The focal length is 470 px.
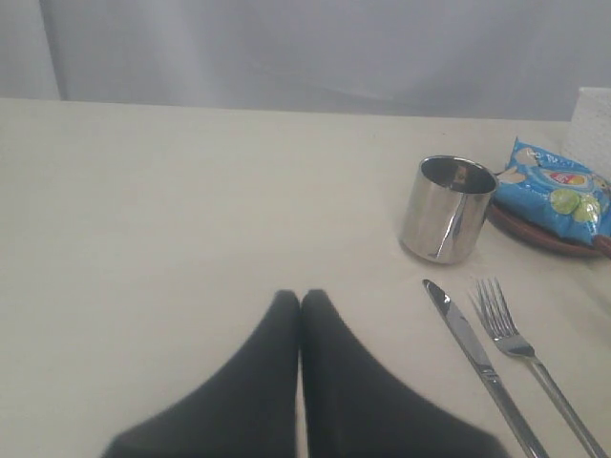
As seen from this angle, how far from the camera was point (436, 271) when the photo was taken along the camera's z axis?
0.41 metres

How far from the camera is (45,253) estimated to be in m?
0.38

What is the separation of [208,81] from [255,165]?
39.0cm

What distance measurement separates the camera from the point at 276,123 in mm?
634

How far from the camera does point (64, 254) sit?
377 millimetres

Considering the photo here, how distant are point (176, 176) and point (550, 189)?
37.8 cm

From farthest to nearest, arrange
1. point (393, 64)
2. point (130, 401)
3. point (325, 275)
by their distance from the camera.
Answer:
point (393, 64) → point (325, 275) → point (130, 401)

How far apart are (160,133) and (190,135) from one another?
0.04 meters

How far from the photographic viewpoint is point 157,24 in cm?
78.7

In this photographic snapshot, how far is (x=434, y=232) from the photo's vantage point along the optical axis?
1.361 feet

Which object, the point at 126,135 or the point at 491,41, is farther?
the point at 491,41

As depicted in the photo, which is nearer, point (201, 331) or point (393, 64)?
point (201, 331)

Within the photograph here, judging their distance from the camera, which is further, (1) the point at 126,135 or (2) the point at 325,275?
(1) the point at 126,135

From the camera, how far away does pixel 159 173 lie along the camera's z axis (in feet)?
1.63

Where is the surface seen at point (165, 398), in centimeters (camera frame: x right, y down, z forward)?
(-8.0, 11.1, 27.6)

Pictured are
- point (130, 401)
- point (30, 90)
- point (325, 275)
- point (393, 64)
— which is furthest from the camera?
point (393, 64)

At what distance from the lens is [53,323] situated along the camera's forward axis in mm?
318

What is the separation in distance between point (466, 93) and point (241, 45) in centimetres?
48.3

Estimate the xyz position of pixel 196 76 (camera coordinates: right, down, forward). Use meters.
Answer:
(-0.193, -0.236, 0.848)

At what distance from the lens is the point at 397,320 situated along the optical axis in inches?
13.85

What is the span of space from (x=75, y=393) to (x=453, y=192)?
1.007ft

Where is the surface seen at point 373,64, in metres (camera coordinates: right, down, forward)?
(0.136, -0.279, 0.917)

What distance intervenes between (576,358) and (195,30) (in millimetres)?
727
